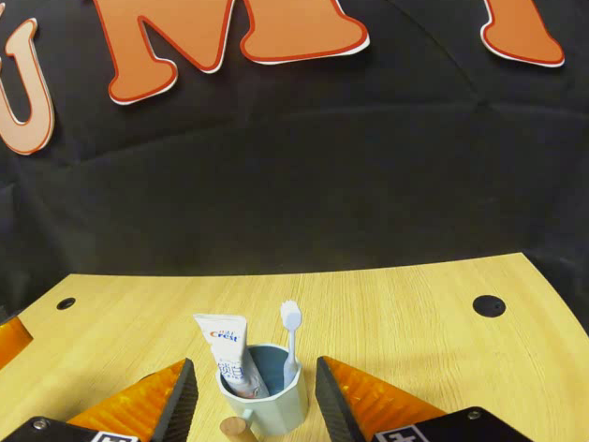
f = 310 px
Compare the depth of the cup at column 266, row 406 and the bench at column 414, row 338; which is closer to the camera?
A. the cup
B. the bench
A. the cup
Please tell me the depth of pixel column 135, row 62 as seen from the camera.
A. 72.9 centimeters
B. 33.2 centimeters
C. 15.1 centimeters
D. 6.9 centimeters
B. 33.2 centimeters
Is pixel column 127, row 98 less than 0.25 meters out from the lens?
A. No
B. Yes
A. No
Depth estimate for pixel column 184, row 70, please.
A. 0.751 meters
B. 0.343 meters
B. 0.343 meters
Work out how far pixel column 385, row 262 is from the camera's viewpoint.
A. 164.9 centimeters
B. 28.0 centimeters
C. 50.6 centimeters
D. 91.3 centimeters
C. 50.6 centimeters
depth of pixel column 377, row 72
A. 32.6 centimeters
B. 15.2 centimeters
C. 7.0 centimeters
A. 32.6 centimeters
